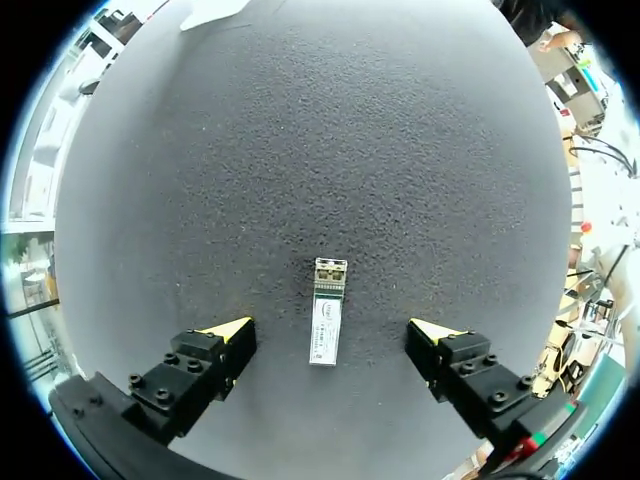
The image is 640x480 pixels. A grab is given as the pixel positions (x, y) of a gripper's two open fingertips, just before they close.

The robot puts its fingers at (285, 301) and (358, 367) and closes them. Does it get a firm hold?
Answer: No

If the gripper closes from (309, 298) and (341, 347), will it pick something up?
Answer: No

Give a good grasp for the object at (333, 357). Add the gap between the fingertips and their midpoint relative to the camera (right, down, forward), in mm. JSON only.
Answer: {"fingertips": [[289, 313], [362, 318]], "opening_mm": 36, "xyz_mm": [-2, 35, 98]}

